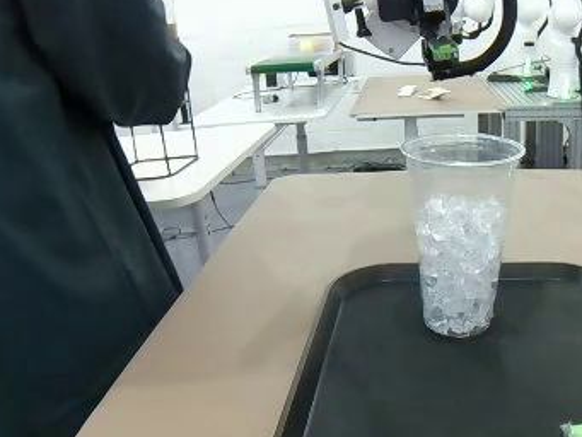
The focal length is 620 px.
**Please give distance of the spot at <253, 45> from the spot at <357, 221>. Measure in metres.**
About 3.261 metres.

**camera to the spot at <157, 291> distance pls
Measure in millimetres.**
The depth is 620 millimetres.

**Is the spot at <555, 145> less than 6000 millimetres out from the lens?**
yes

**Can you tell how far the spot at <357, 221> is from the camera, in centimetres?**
That's 74.0 centimetres.

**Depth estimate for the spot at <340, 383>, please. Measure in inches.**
Depth: 17.1 inches.

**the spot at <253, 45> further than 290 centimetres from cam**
yes

